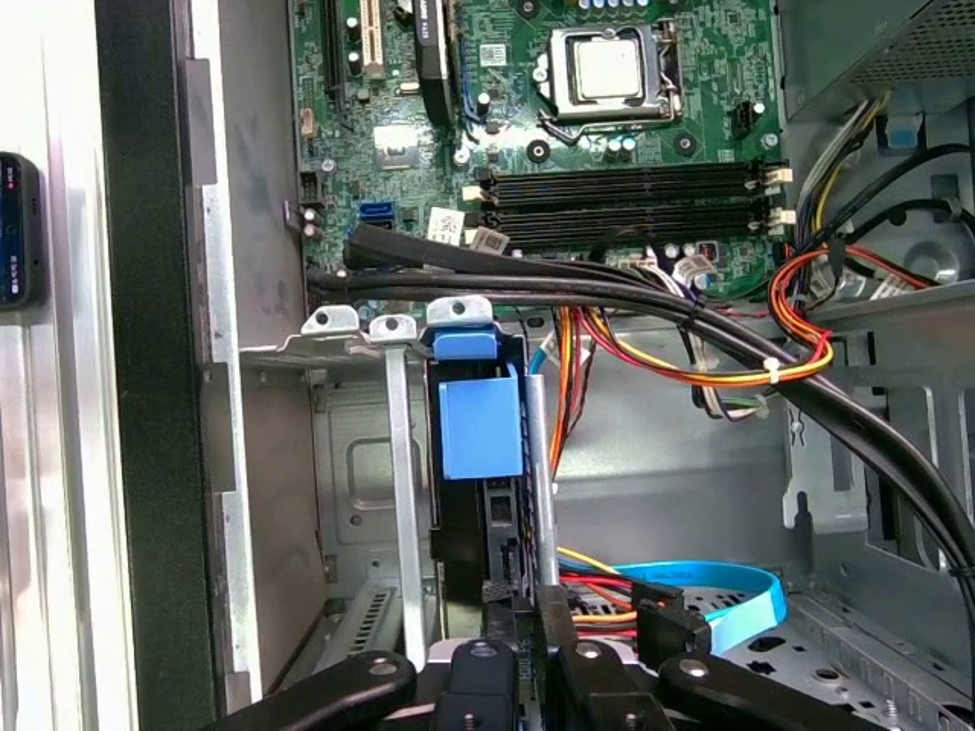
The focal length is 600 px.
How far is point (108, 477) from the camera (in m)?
0.314
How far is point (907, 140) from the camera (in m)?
0.318
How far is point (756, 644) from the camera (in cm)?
25.3
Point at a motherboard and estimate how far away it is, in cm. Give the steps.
Pixel: (512, 128)
Edges: (297, 149), (779, 149)
Apparent span = 779 - 297 = 482 px
Physical span ≈ 24.6 cm
Depth = focal length * physical span / apparent span = 600 * 24.6 / 482 = 30.6 cm
